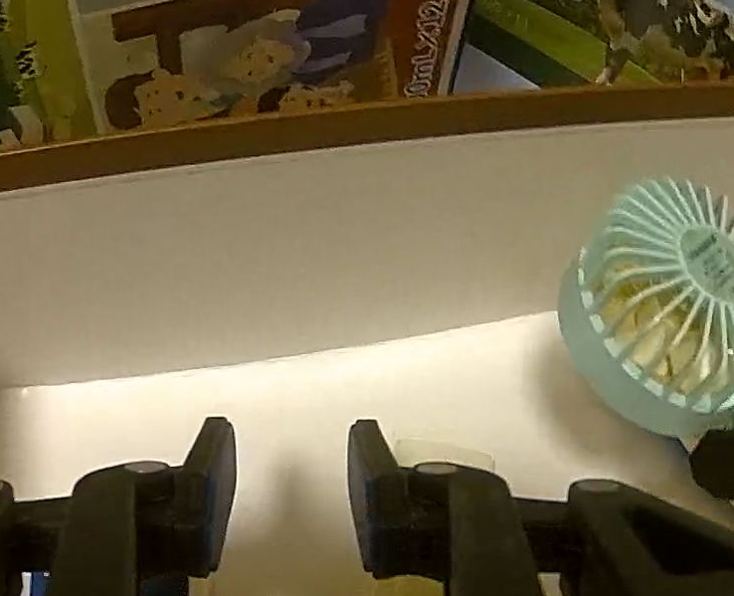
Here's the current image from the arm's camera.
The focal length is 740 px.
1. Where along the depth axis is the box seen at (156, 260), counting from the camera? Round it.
8 in
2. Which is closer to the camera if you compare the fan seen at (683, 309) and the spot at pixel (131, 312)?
The fan seen at (683, 309)
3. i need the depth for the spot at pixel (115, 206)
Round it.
7 in
